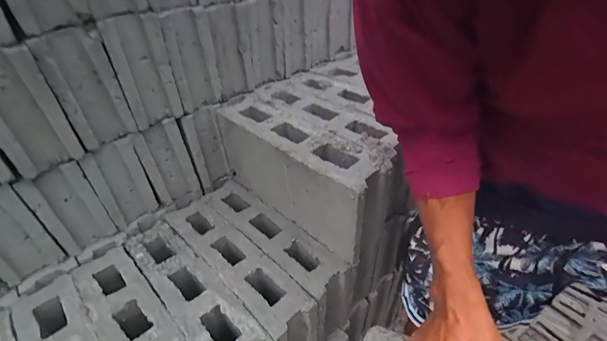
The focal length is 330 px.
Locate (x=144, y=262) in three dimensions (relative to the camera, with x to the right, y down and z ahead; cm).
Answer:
(-31.0, 18.0, 64.1)

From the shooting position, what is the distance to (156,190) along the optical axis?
2.434ft

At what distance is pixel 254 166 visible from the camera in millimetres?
742

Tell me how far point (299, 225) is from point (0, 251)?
1.758 ft

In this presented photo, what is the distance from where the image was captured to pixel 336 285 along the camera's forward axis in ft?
2.035

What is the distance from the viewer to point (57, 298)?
1.942 feet

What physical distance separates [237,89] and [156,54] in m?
0.228

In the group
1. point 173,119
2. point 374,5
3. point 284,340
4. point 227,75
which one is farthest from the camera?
point 227,75

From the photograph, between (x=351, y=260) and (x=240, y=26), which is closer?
(x=351, y=260)

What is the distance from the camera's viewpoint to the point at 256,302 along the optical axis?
1.831 ft

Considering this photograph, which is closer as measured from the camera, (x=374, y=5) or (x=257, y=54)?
(x=374, y=5)

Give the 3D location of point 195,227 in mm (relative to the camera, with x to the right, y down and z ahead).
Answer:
(-236, 126, 717)

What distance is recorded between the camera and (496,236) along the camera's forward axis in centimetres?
50.8

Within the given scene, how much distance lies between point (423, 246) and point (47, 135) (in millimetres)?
661

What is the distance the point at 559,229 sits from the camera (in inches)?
17.52

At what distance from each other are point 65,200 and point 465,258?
66.8 cm

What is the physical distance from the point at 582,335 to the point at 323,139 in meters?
0.859

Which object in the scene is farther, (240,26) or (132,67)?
(240,26)

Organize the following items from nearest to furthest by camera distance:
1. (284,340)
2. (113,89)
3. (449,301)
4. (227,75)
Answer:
1. (449,301)
2. (284,340)
3. (113,89)
4. (227,75)

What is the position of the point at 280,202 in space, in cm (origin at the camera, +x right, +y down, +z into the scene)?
(-5.1, 7.0, 71.8)

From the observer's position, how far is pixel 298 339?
581mm

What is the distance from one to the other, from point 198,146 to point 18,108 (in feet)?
1.099

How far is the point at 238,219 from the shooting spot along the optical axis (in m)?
0.731
